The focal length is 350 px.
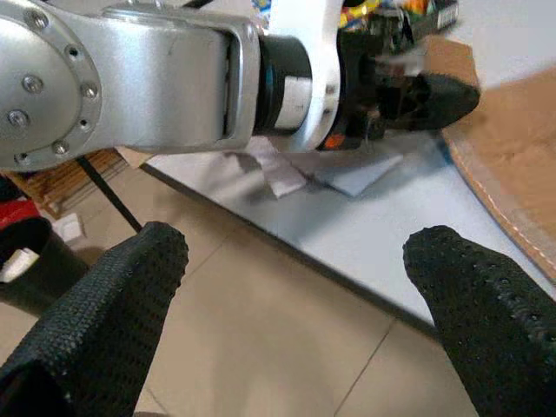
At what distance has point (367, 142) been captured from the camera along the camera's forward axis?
22.2 centimetres

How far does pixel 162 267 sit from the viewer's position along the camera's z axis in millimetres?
85

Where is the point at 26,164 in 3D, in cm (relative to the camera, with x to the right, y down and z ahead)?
(-9.3, -1.5, 12.9)

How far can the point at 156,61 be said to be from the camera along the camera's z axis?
124mm

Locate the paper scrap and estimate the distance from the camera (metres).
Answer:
(347, 174), 0.208 metres

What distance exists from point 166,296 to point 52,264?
3.479 feet

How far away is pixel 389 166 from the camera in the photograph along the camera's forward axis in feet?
0.67

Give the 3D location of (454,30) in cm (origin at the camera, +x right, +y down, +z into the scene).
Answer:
(14.7, -14.3, 28.6)

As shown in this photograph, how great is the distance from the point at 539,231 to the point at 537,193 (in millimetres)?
24

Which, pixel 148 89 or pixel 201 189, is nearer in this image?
pixel 148 89

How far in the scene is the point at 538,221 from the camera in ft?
0.50

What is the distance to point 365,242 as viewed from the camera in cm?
17.4

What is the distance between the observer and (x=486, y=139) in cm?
19.7

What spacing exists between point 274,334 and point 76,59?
0.83 metres

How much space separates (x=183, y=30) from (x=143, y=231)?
0.08 meters

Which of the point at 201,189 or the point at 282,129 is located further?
the point at 201,189

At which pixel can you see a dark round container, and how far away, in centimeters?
(26, 261), 96.8 centimeters

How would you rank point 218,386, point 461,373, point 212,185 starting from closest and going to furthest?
point 461,373, point 212,185, point 218,386

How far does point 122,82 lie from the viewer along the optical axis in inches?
4.95
